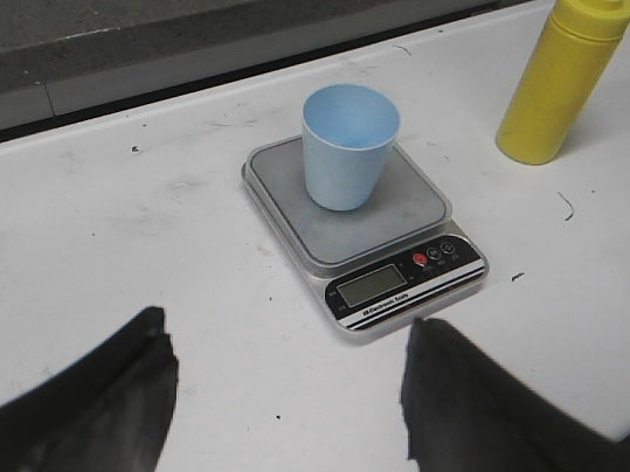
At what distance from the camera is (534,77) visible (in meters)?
0.531

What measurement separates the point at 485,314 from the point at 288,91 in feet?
1.055

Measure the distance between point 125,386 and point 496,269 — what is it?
451mm

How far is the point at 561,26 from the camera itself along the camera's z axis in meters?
0.485

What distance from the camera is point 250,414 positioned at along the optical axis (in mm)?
401

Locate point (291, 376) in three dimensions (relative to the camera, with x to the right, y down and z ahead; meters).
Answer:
(-0.017, 0.102, 0.421)

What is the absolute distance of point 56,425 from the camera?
73 millimetres

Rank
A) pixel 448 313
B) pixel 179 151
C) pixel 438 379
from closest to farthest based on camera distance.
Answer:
1. pixel 438 379
2. pixel 448 313
3. pixel 179 151

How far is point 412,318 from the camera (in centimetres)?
45.4

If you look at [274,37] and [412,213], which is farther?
[274,37]

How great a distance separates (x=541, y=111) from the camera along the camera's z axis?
0.542 m

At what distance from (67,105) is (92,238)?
0.161 metres

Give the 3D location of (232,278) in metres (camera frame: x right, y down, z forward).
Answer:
(-0.068, 0.035, 0.470)

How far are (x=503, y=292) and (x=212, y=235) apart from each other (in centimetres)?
25.1

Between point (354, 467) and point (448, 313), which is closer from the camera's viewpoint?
point (354, 467)

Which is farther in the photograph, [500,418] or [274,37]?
[274,37]

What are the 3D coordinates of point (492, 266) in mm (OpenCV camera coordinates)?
(153, 27, 502)

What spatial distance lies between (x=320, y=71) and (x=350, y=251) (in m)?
0.289

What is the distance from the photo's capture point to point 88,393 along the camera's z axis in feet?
0.268

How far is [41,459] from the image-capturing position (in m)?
0.066

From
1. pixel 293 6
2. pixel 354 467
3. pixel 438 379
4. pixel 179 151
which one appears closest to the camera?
pixel 438 379

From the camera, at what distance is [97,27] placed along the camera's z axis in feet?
1.674

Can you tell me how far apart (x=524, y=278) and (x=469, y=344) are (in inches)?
16.65
